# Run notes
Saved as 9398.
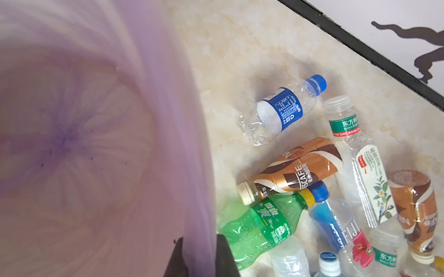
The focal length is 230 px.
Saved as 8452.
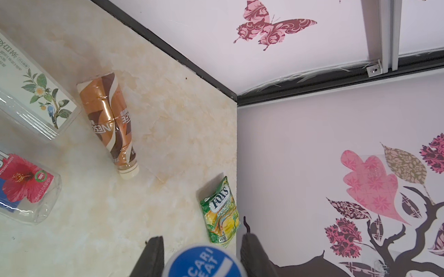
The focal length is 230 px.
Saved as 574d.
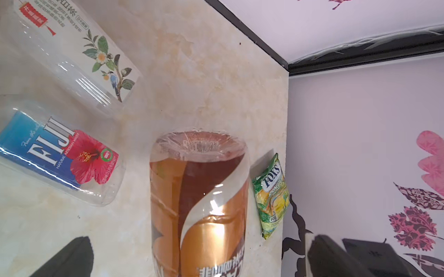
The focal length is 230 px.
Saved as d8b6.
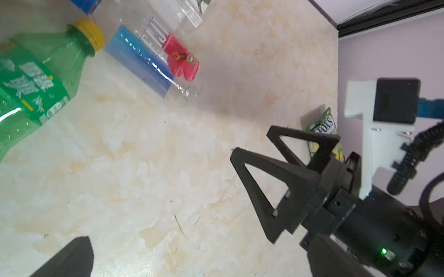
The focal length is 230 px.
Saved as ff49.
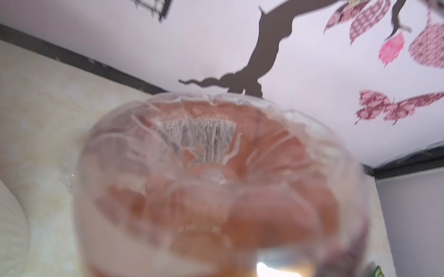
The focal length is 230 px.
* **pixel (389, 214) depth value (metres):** 0.81
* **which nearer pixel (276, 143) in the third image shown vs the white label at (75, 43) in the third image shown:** white label at (75, 43) in the third image shown
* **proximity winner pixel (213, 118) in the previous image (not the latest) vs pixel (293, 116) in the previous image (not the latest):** pixel (213, 118) in the previous image (not the latest)
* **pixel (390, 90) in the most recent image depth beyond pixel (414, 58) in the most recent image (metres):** 0.09
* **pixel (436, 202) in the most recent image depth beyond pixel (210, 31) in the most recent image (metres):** 0.30
